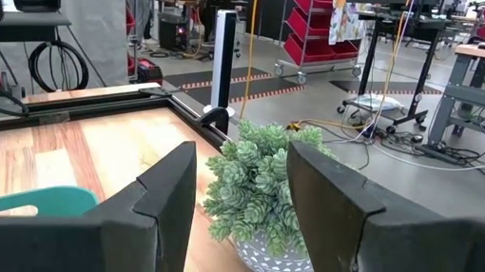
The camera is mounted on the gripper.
How far ahead of the fingertips is the plant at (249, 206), measured along the gripper's pointing direction? Roughly is fine. Write numbers in words.
eleven centimetres
Is the gripper currently to the right of the plant, so that it must move left? Yes or no?
no
Vertically, in the tool's frame, how far is it from the tool tip's line to the plant? Roughly is fine. Write numbers in words.
down: twelve centimetres
